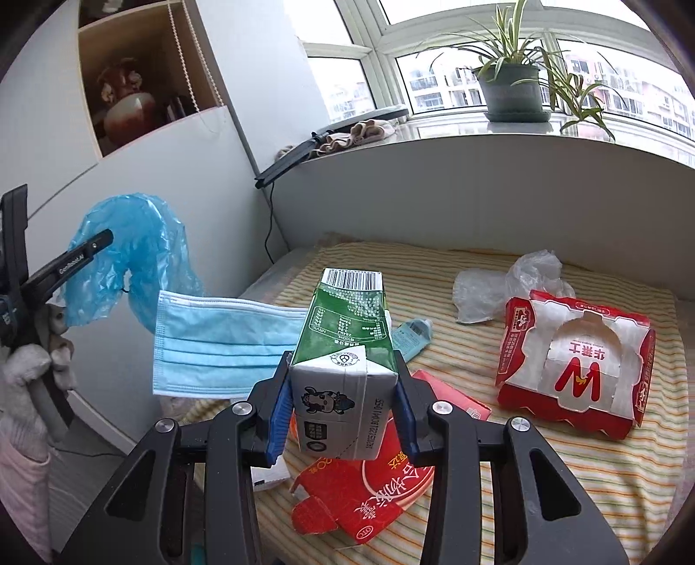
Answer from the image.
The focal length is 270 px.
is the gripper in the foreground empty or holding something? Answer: It's holding something, closed around a green and white carton.
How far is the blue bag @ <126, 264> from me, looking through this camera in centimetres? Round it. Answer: about 22 centimeters
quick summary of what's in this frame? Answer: A gripper holds a green and white carton over a striped cloth with a red McDonald's box, red packaging and a clear plastic bag, while a gloved hand at left works a second gripper with a blue plastic bag and a blue face mask nearby, and a potted plant sits by the window.
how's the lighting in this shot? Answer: Daylight from the window, with the outside overexposed.
